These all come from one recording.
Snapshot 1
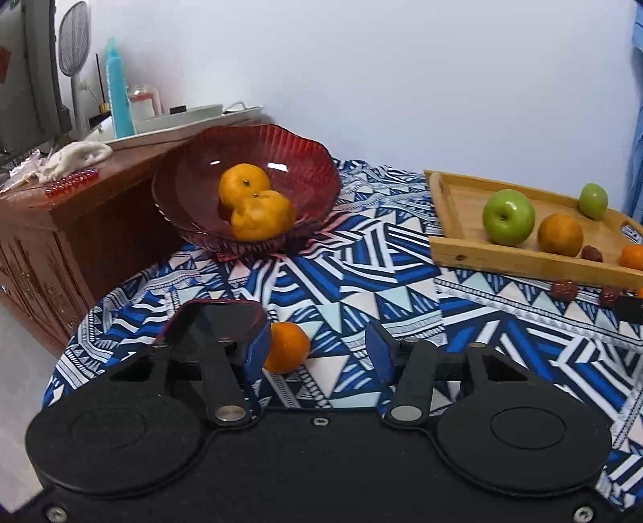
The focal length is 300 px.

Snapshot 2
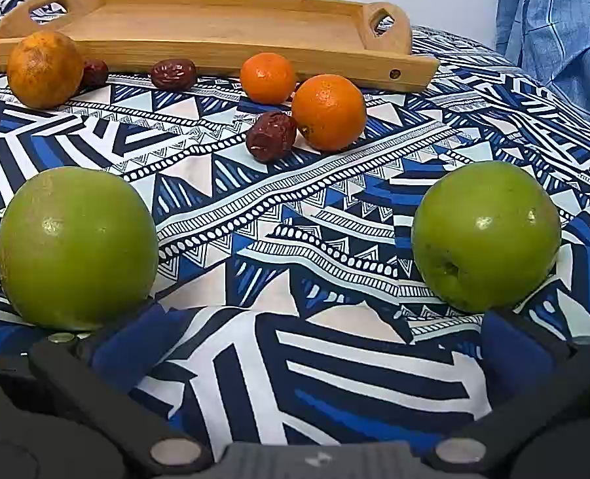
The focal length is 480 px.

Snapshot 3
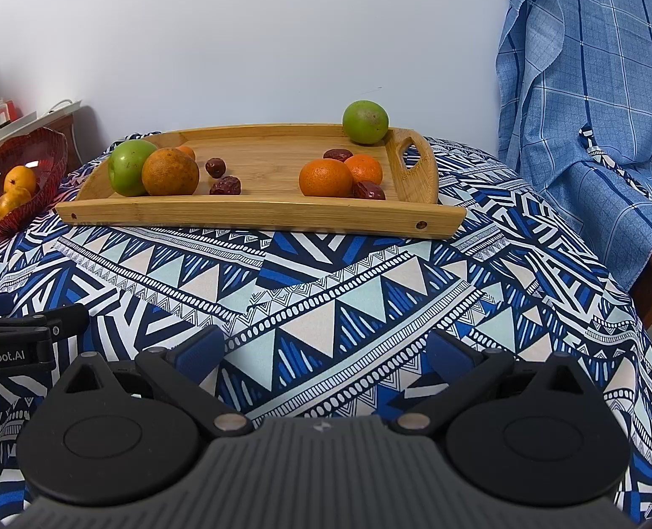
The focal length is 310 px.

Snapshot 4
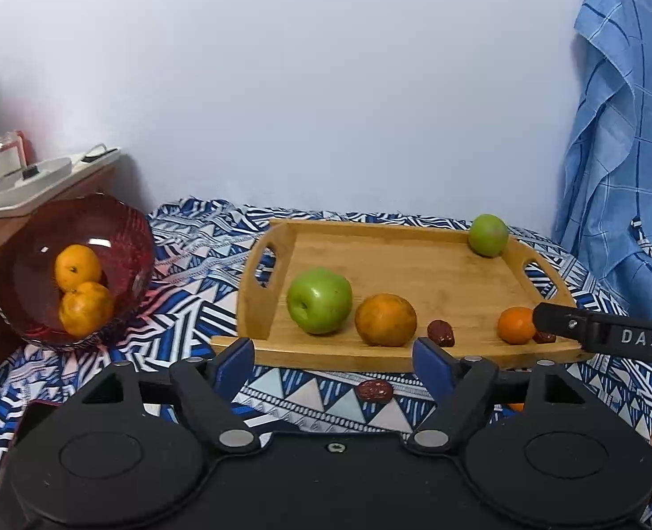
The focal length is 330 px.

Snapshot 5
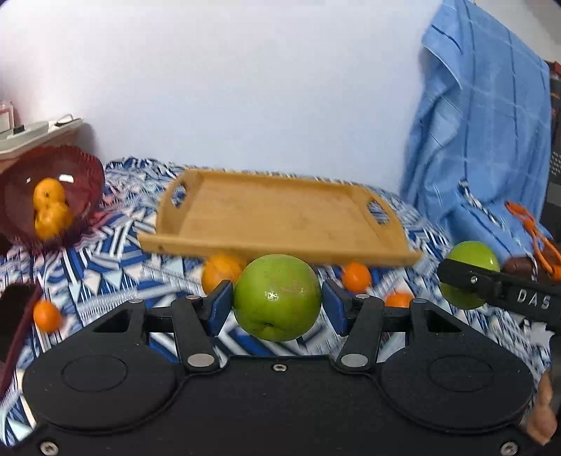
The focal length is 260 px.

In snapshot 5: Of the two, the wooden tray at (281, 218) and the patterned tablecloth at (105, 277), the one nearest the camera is the patterned tablecloth.
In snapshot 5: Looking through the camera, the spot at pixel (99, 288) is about 0.235 m away.
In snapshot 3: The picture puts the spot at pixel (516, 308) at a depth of 0.174 m.
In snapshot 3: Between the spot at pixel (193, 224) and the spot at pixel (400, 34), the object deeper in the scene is the spot at pixel (400, 34).
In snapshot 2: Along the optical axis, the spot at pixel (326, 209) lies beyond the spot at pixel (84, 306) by 0.087 m.
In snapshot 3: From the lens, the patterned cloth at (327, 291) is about 0.183 m away.
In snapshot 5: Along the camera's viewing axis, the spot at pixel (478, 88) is 0.516 m out.
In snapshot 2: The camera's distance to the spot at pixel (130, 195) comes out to 0.147 m.
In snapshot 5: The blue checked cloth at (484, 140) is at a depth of 0.572 m.
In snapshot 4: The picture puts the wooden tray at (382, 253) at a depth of 0.430 m.
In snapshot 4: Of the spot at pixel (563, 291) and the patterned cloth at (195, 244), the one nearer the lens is the spot at pixel (563, 291).
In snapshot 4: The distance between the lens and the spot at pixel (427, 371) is 0.121 m.
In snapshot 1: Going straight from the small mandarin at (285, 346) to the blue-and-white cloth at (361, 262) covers 0.137 m.
